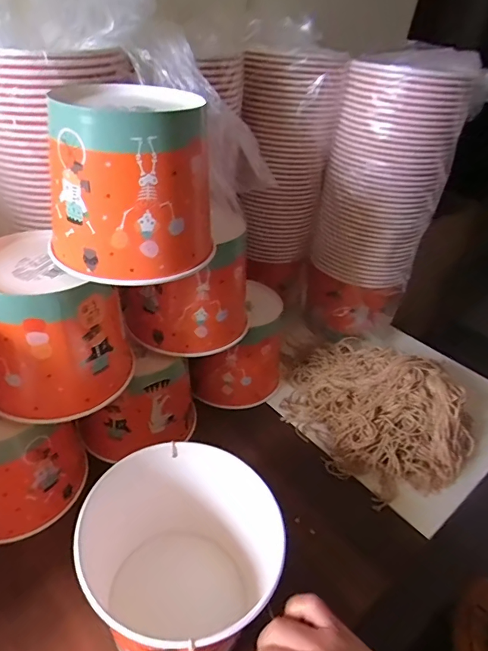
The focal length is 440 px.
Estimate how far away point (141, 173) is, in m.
0.332
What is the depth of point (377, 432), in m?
0.574
